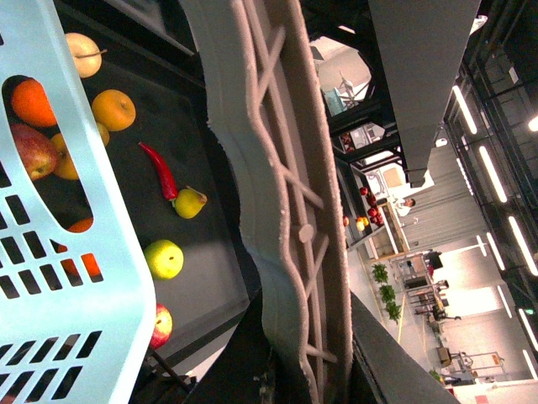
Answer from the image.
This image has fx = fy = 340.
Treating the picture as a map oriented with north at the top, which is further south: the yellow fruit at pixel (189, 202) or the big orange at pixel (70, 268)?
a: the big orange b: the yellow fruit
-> a
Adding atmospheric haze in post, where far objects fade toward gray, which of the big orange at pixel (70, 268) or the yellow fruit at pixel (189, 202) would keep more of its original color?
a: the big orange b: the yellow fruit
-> a
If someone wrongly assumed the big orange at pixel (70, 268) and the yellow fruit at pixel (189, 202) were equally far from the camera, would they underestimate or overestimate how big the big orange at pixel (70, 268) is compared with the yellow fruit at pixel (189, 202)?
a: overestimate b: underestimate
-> a
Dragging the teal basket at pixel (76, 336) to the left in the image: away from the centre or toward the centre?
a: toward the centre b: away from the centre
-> b
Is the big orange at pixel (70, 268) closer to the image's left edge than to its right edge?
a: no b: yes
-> b
